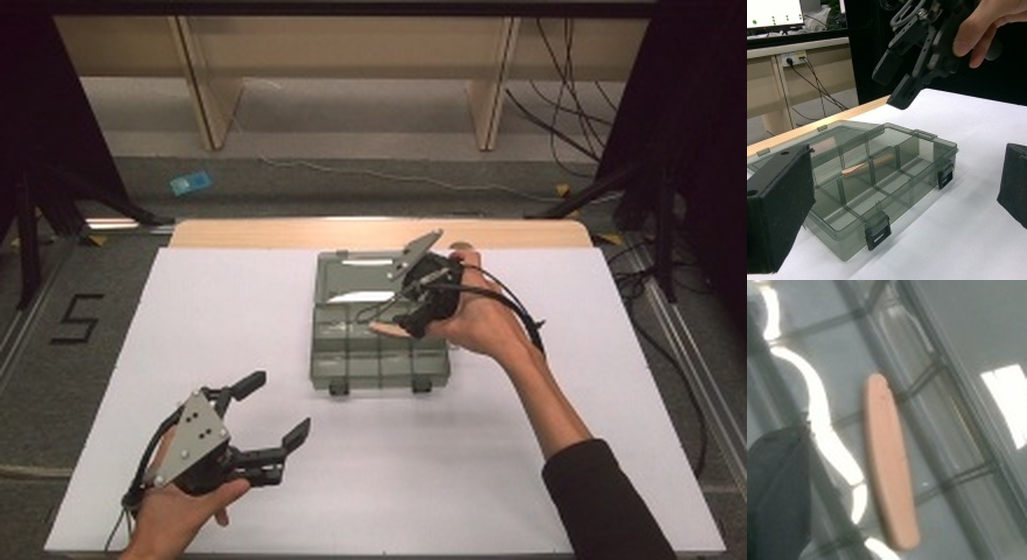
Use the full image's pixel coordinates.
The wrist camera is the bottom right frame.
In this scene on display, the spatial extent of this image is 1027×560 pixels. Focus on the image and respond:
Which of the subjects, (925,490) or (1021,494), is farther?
(925,490)

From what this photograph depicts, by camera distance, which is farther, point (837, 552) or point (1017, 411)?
point (1017, 411)

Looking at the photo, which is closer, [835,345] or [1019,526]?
[1019,526]

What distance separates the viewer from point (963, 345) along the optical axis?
242 mm

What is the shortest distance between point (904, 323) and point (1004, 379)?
6.3 centimetres

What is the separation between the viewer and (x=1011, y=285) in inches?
10.33

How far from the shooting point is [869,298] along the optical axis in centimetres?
23.6

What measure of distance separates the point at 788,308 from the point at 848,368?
0.134ft

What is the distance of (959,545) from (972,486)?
0.029 meters

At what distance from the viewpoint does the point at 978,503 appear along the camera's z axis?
0.219 metres

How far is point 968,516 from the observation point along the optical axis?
0.221m

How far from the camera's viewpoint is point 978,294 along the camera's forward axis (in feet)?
0.831

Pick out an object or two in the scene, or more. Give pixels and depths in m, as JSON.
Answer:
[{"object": "peach stick", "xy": [887, 462], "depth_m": 0.208}]

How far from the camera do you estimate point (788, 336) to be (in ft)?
0.730

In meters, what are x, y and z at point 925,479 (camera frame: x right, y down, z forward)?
(0.018, 0.028, 0.221)

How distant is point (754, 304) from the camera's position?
22.2 cm

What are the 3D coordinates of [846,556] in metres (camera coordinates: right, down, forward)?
(-0.018, 0.059, 0.201)
